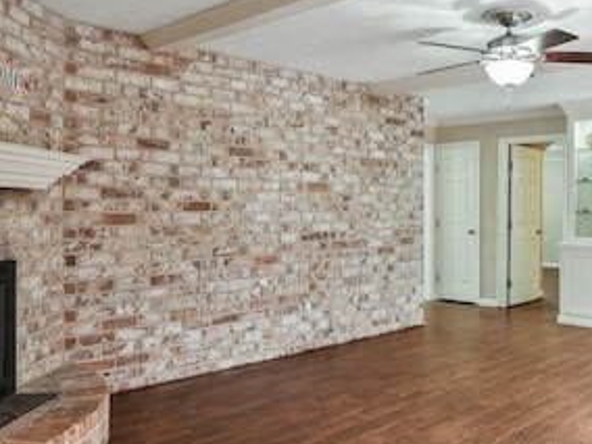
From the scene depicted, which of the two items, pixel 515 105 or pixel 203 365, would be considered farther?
pixel 515 105

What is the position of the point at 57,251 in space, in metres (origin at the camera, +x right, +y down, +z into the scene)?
(-1.40, 0.17, 4.12)

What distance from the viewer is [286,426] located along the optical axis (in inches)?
141

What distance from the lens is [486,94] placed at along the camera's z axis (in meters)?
5.93

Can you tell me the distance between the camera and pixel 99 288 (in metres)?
4.35

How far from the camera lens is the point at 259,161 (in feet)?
16.7

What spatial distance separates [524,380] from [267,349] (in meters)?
2.10

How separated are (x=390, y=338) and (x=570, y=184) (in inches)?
102

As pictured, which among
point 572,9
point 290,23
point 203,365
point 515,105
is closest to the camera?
point 572,9

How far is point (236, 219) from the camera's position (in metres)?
4.95

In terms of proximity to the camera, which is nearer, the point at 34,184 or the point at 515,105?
the point at 34,184

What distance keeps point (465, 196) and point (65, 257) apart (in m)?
5.04

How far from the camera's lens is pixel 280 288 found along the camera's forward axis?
17.1 ft

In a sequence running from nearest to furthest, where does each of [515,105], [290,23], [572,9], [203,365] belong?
1. [572,9]
2. [290,23]
3. [203,365]
4. [515,105]

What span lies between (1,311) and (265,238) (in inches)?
81.4

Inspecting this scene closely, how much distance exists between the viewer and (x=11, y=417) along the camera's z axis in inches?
125

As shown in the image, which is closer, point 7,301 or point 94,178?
point 7,301

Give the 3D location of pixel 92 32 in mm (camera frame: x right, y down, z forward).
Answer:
(-1259, -1240, 4266)

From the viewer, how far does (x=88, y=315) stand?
4.31 metres

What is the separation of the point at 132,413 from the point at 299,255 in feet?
6.22

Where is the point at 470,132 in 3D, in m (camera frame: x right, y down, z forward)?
(2.29, -1.18, 7.57)

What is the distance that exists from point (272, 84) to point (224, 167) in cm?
84

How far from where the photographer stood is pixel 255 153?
5049 millimetres
